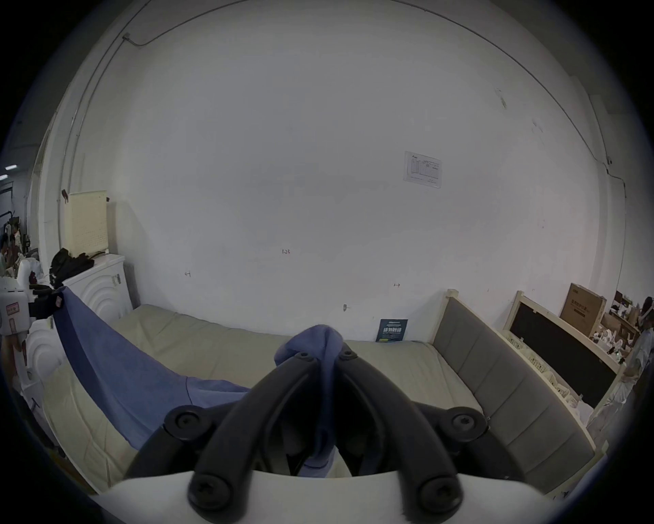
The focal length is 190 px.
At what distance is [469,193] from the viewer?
885 mm

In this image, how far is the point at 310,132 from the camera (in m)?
0.826

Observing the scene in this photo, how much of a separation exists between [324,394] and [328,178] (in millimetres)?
933

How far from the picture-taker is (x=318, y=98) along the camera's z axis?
772 millimetres

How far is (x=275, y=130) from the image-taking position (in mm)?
821

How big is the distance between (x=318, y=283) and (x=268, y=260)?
286mm

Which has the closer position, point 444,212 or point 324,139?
point 324,139

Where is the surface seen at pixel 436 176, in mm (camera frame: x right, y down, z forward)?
(587, -463, 870)

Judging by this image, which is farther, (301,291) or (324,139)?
(301,291)

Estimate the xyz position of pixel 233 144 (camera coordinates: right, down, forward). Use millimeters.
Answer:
(-503, -629, 832)

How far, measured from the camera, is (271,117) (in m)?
0.800

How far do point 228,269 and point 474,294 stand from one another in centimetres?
155.1

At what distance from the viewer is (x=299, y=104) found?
0.782 metres

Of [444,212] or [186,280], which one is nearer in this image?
[444,212]

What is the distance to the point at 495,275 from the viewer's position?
101.3cm

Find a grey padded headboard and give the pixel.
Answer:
(502, 387)

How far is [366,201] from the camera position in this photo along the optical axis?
91.4 centimetres

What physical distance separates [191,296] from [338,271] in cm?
93.7
